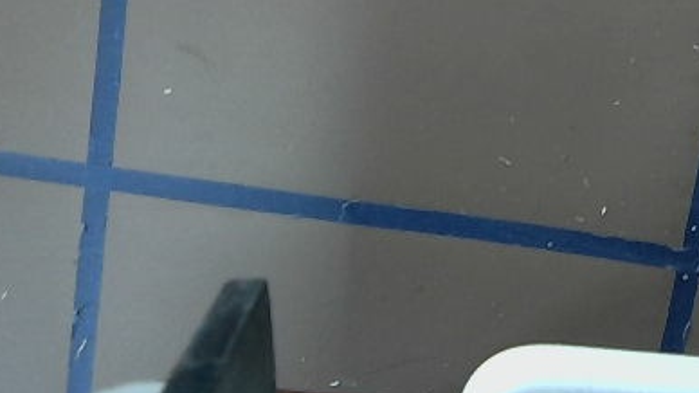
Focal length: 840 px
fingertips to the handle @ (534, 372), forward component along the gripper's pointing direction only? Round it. Around 1 inch
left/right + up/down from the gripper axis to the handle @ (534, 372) Right 4 mm / down 33 mm
